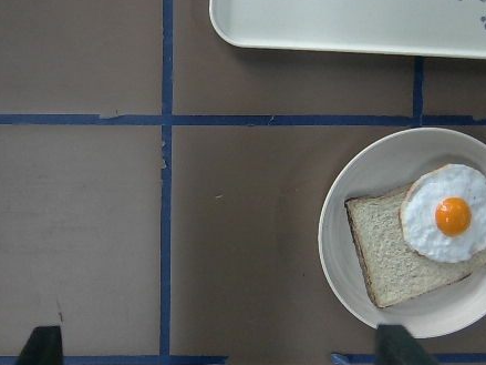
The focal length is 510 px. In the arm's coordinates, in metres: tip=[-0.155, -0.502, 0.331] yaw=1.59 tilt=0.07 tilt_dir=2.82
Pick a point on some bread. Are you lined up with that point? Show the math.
Bread: at (399, 274)
Spot straight below the gripper: (182, 198)
Offset right in the image ≈ 0.204 m
Offset up in the image ≈ -0.076 m
Image right, in the arm's axes = (cos(yaw), sin(yaw)) = (cos(1.59), sin(1.59)) = (-0.019, 1.000)
Image up, in the arm's axes = (-sin(yaw), cos(yaw)) = (-1.000, -0.019)
Move = offset right × image right + offset up × image up = 0.204 × (-0.019, 1.000) + (-0.076) × (-1.000, -0.019) = (0.072, 0.205) m
New position = tip + move = (-0.155, -0.502) + (0.072, 0.205) = (-0.083, -0.297) m
Distance to move = √(0.072² + 0.205²) = 0.217 m
Lined up (within 0.02 m)? 0.217 ≥ 0.02, so no
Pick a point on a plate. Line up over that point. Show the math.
Plate: at (399, 158)
Spot straight below the gripper: (182, 198)
Offset right in the image ≈ 0.207 m
Offset up in the image ≈ 0.034 m
Image right, in the arm's axes = (cos(yaw), sin(yaw)) = (cos(1.59), sin(1.59)) = (-0.019, 1.000)
Image up, in the arm's axes = (-sin(yaw), cos(yaw)) = (-1.000, -0.019)
Move = offset right × image right + offset up × image up = 0.207 × (-0.019, 1.000) + 0.034 × (-1.000, -0.019) = (-0.038, 0.206) m
New position = tip + move = (-0.155, -0.502) + (-0.038, 0.206) = (-0.193, -0.296) m
Distance to move = √((-0.038)² + 0.206²) = 0.209 m
Lined up before the move (within 0.02 m)? 0.209 ≥ 0.02, so no
